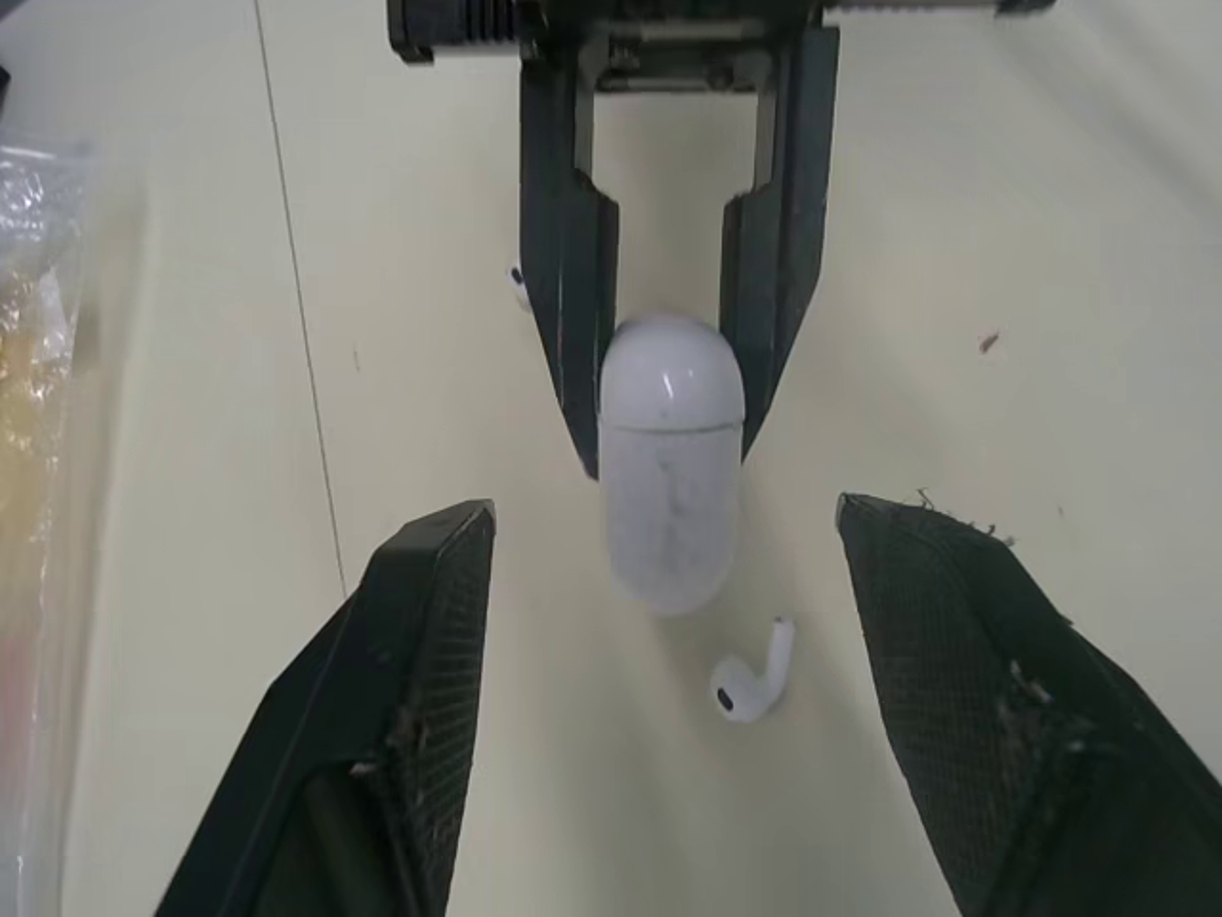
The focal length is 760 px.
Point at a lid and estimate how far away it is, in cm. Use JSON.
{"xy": [673, 377], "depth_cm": 10.6}
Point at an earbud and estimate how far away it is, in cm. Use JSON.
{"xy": [745, 696], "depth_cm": 20.0}
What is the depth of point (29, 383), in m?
0.35
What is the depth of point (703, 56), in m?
0.12
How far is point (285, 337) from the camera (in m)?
0.32
